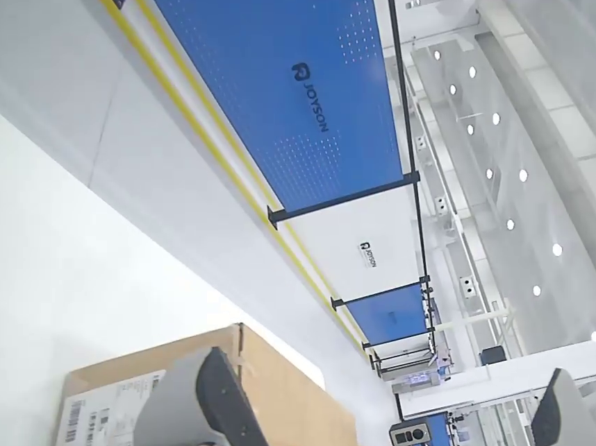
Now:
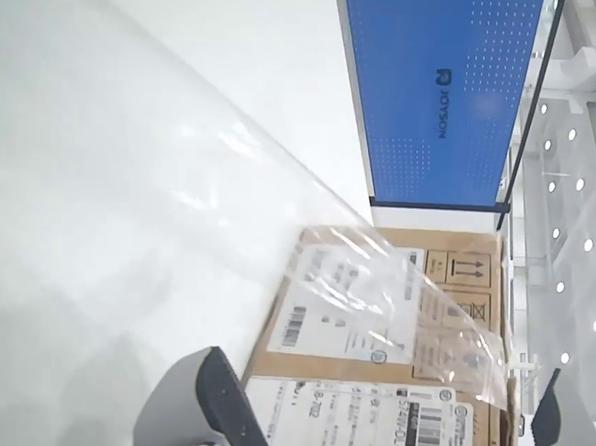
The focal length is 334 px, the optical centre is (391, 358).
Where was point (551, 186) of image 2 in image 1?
[470, 129]
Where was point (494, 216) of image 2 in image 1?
[408, 189]
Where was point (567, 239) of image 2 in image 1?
[502, 176]
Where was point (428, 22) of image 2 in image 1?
[265, 22]
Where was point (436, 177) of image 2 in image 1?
[337, 170]
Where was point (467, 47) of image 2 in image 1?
[312, 34]
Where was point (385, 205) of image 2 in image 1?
[298, 214]
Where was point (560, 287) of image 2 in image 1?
[510, 224]
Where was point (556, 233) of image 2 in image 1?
[489, 173]
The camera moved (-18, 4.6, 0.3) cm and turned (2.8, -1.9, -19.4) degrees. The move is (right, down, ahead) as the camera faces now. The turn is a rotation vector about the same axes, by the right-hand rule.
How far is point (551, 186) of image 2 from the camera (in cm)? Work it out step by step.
Same point in image 1: (470, 129)
Lens distortion: too large to triangulate
Depth by eye ≈ 837.5 cm
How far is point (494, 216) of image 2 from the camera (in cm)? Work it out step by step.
Same point in image 1: (408, 189)
Lens distortion: small
Corrected for the turn = (408, 189) rotated by (-2.8, 1.9, 19.4) degrees = (470, 225)
Parallax in x = 470 - 494 = -24 px
Pixels from centre = 470 - 391 = 79 px
Depth = (focal length · move right - pixels from centre · move ahead) / parallax = (334 · (-18) - 79 · 0.3) / (-24) = (-6012 - 23.7) / (-24) = -6035.7 / (-24) = 251.5 cm
